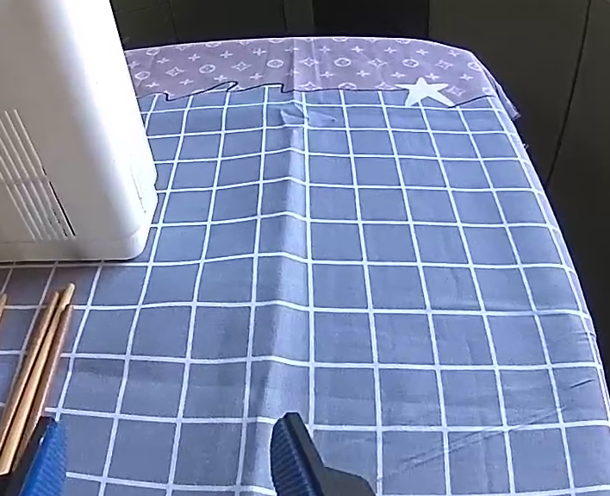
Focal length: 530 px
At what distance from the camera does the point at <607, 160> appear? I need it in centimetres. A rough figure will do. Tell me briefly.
Maybe 67 centimeters.
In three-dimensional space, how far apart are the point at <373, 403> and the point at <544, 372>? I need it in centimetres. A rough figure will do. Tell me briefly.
~8 centimeters
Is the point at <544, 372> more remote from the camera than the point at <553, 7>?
No.
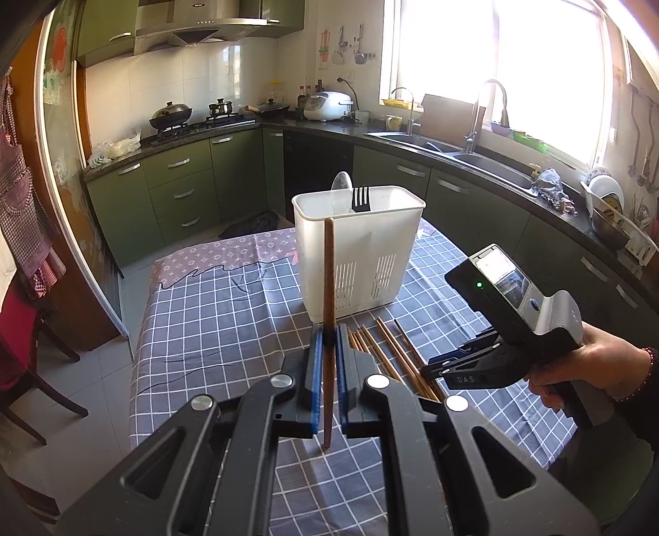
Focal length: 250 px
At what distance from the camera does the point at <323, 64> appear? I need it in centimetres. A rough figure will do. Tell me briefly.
Maybe 150 centimeters.
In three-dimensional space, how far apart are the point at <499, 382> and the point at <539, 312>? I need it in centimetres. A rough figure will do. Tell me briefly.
~6 centimeters
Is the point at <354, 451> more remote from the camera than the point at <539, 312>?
Yes.
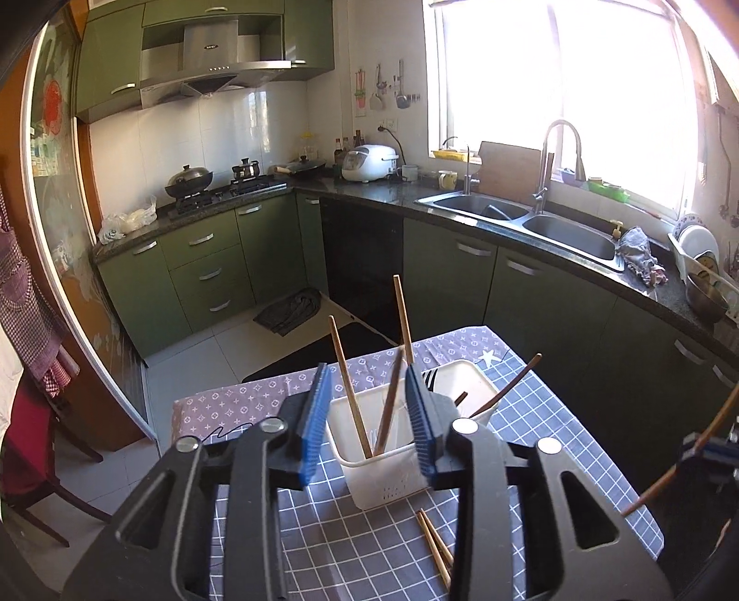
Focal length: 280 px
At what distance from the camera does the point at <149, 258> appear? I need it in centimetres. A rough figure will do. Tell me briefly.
Maybe 116 centimeters.
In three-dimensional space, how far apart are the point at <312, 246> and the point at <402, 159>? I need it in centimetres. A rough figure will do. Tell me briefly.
~78 centimeters
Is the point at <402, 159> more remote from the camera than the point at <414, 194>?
Yes.
